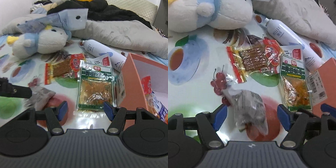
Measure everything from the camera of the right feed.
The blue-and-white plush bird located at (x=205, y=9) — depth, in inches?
7.6
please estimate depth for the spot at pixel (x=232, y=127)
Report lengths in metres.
0.203
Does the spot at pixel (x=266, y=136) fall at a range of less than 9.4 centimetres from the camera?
No.
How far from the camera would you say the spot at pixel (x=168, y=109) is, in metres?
0.163
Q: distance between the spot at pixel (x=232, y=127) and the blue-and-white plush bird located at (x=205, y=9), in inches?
8.6
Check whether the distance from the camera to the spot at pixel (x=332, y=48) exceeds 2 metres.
No.
